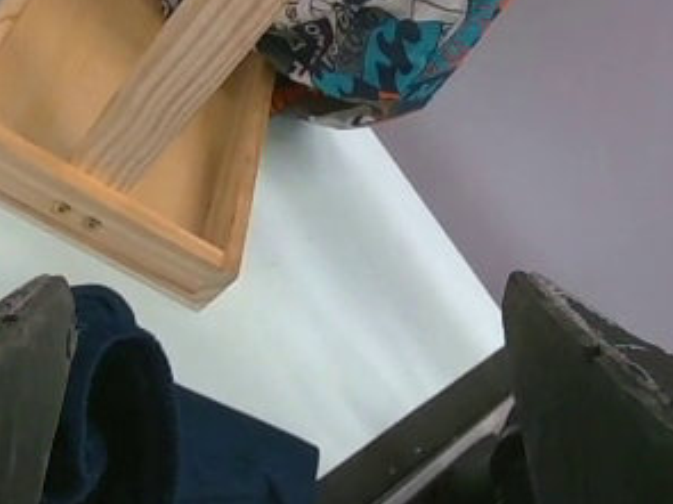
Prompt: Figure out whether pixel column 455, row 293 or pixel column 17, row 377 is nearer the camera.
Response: pixel column 17, row 377

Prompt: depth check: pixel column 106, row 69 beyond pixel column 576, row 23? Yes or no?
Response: no

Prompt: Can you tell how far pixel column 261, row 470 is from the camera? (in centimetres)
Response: about 61.5 cm

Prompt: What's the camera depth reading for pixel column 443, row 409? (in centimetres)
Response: about 80.1 cm

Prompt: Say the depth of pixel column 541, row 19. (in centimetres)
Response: about 89.4 cm

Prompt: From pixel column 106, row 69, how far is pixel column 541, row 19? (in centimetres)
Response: about 43.7 cm

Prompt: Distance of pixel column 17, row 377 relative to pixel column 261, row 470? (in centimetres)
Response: about 51.3 cm

